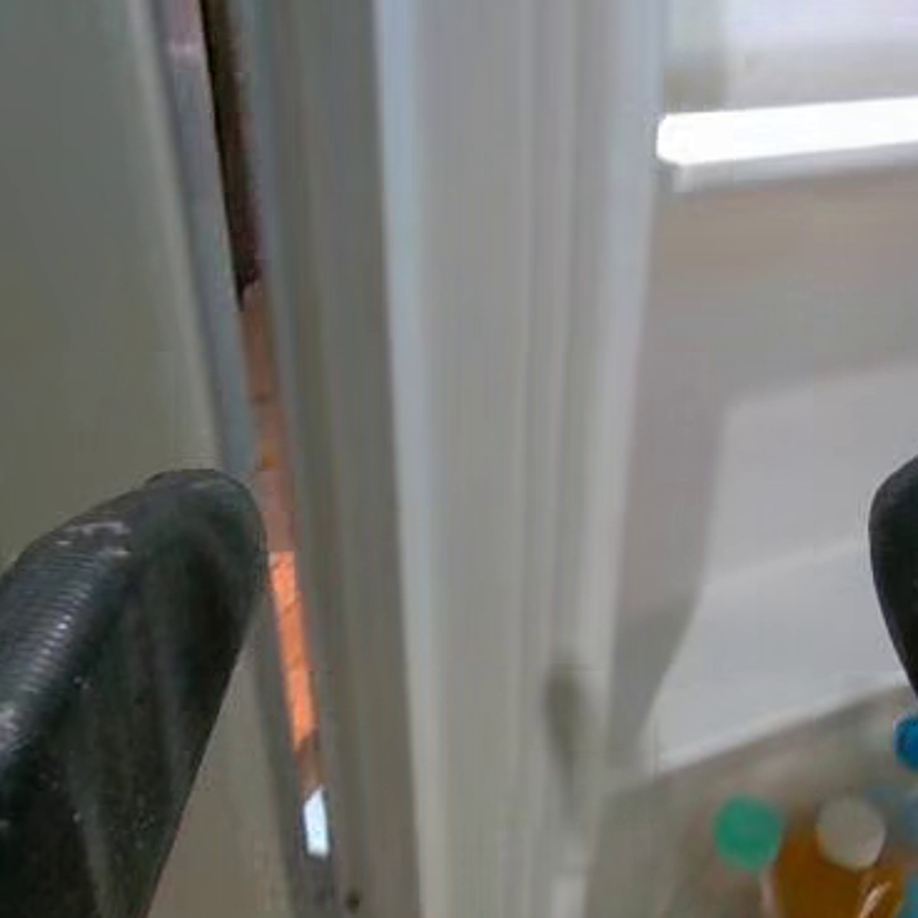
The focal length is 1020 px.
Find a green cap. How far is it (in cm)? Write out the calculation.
Position in the image: (747, 821)
Edge pixels: (739, 866), (756, 799)
Apparent size = sqrt((756 - 739)**2 + (866 - 799)**2) = 69 px
True size ~ 3.0 cm
Distance from the camera = focal length * true size / apparent size = 1020 * 3.0 / 69 = 44.3 cm
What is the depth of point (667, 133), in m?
0.22
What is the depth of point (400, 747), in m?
0.36
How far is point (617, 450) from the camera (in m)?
0.23
